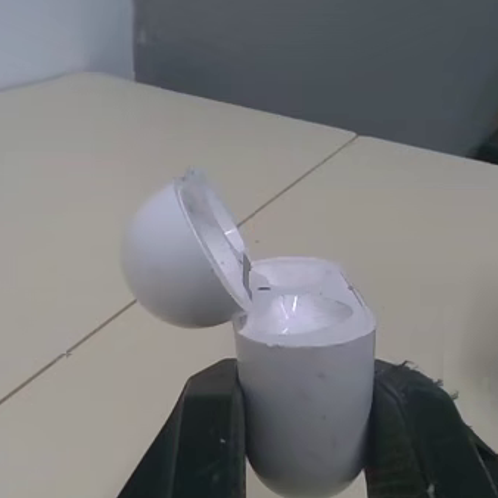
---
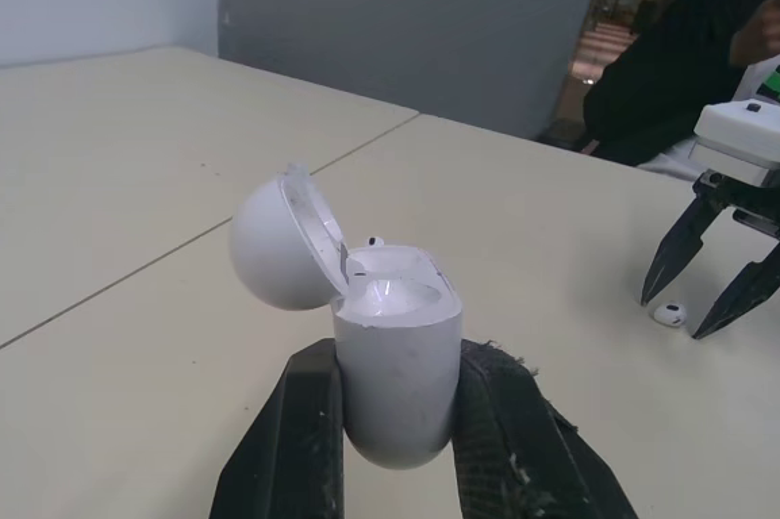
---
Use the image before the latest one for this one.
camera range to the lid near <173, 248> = 0.079 m
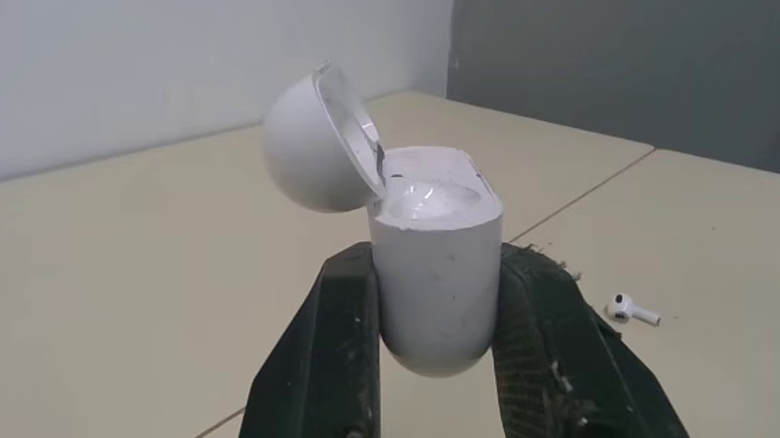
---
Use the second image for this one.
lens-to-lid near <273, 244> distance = 0.080 m
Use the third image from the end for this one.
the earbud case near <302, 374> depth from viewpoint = 0.075 m
